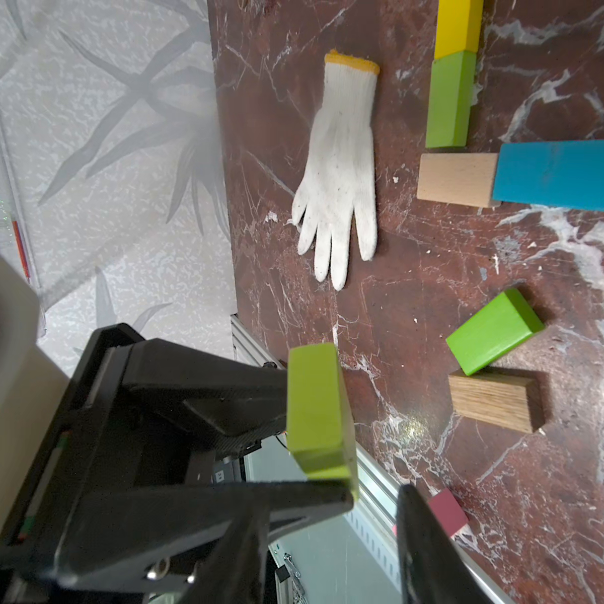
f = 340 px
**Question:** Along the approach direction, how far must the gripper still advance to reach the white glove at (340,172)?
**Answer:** Estimated 292 millimetres.

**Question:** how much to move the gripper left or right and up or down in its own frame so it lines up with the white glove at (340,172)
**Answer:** Move the gripper 6 millimetres right and 46 millimetres up.

